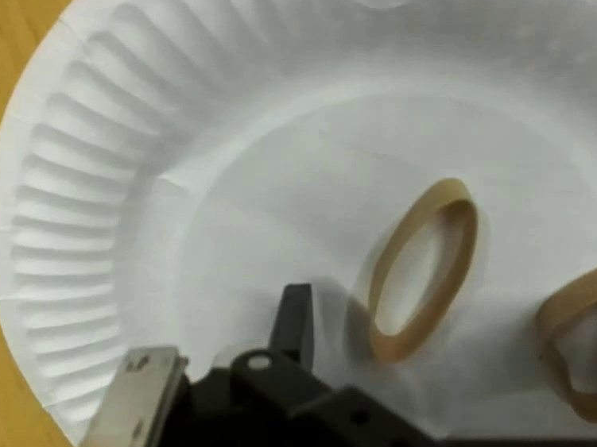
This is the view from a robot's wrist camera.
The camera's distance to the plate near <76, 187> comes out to 16.7 centimeters.
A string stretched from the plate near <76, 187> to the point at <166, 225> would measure 2.5 centimeters.
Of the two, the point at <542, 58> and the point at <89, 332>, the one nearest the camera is the point at <542, 58>.
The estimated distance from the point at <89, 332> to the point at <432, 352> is 10.5 centimeters.
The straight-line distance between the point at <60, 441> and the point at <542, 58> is 20.4 centimeters.
